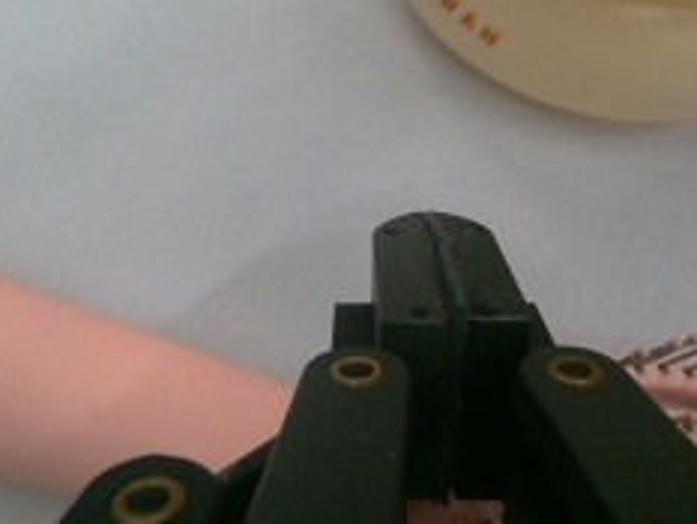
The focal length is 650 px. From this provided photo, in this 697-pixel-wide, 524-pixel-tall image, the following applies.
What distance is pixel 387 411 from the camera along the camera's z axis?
0.06 m

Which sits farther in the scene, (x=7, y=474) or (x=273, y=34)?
(x=273, y=34)

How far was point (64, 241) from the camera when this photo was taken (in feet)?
0.40

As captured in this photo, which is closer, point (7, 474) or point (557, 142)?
point (7, 474)

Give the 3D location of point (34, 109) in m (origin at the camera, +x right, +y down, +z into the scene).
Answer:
(-0.064, -0.031, 0.132)

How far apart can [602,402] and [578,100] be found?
7.4 cm

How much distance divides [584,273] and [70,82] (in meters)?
0.11

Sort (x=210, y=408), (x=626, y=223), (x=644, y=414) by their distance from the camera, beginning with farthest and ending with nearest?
1. (x=626, y=223)
2. (x=210, y=408)
3. (x=644, y=414)

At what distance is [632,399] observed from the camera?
0.07 metres

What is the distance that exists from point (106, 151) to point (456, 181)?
0.07m

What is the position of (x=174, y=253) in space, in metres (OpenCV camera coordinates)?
(-0.032, -0.002, 0.122)

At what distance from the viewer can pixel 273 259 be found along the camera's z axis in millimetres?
122

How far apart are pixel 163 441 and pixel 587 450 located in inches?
2.22

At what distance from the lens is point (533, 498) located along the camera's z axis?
0.241ft

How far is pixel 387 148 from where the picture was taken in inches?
5.14

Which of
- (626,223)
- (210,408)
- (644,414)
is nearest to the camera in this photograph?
(644,414)

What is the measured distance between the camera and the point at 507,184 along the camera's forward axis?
12.8 cm

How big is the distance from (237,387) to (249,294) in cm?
2.8

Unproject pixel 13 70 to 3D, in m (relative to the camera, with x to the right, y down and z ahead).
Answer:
(-0.070, -0.040, 0.136)

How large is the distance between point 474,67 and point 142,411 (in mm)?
96

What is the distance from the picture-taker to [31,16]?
0.14 metres

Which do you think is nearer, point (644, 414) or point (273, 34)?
point (644, 414)

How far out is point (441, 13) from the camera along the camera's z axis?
0.395 ft
